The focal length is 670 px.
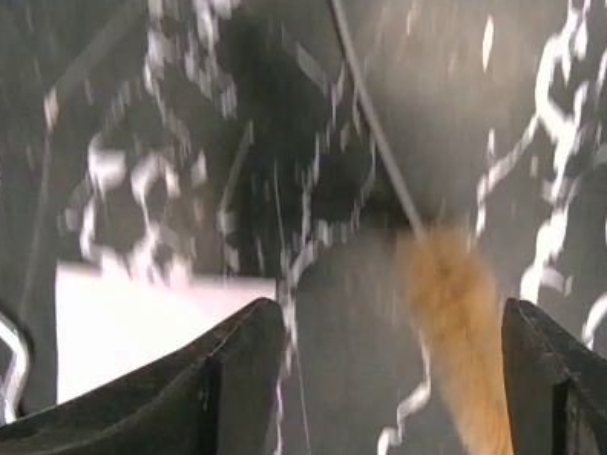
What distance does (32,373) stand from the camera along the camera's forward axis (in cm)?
20.7

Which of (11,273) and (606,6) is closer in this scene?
(606,6)

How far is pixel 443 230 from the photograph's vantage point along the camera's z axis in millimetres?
180

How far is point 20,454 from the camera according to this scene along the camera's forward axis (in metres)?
0.066

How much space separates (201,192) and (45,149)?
41 mm

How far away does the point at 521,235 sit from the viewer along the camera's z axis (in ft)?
0.632

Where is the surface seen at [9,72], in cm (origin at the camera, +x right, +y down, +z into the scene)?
(-7.2, -3.9, 18.2)

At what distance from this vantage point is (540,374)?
0.317 ft

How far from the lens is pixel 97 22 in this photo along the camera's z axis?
17.8 centimetres

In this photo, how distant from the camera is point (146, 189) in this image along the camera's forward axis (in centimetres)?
19.1

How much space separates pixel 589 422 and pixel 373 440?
0.149 m

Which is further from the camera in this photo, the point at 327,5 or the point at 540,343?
the point at 327,5

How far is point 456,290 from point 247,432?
77 mm

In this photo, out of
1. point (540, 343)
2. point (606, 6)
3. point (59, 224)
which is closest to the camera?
point (540, 343)

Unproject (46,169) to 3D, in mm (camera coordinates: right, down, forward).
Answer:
(-66, -15, 189)

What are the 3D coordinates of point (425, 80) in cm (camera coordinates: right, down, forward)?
(3.4, -4.0, 18.0)

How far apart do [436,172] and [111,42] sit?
91 mm

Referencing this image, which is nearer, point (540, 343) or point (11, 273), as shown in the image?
point (540, 343)

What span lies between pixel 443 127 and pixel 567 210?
1.82 inches

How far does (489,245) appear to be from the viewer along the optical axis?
0.635ft

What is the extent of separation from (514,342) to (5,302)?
14.4 centimetres

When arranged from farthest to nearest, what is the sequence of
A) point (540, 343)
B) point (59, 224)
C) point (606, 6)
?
point (59, 224) > point (606, 6) > point (540, 343)

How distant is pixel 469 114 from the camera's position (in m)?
0.182
